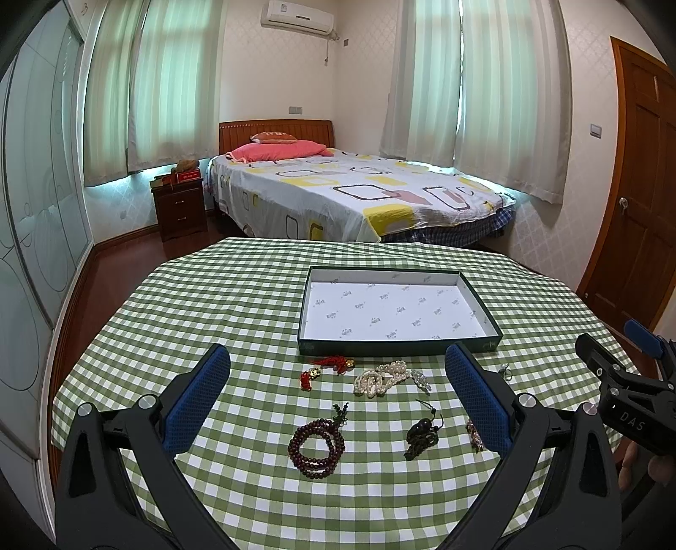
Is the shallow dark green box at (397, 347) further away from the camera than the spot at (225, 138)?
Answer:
No
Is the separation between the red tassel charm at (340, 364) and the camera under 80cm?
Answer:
Yes
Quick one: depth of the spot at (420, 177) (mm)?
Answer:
1487mm
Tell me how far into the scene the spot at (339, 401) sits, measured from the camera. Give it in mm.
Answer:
306mm
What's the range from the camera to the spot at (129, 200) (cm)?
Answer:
177.7cm
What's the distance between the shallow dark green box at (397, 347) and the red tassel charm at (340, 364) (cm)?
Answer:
8.6cm
